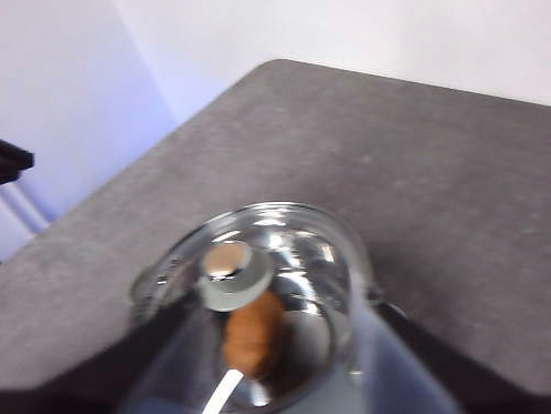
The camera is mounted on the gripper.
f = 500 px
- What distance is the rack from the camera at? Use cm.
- I can't tell, because I don't see any rack.
- Please report the distance between the lens and point column 531, row 365. Use cm.
- 47.8 centimetres.
- Point to a potato, then give the depth in cm.
- column 253, row 336, 47.6 centimetres
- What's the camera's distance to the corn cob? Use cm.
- I can't find the corn cob in this picture.
- How far into the scene is point column 347, row 60, counting from the camera? Use cm.
- 96.8 centimetres.
